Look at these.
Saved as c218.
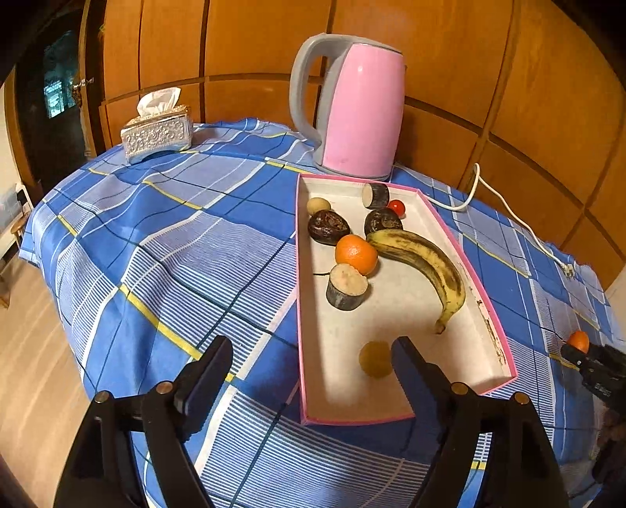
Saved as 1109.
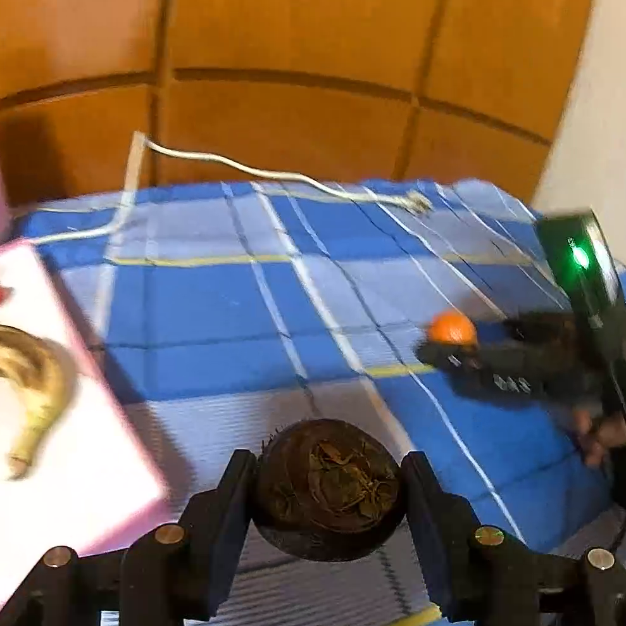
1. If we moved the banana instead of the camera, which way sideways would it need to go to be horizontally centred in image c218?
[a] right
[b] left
b
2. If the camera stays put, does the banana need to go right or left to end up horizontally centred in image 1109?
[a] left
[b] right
b
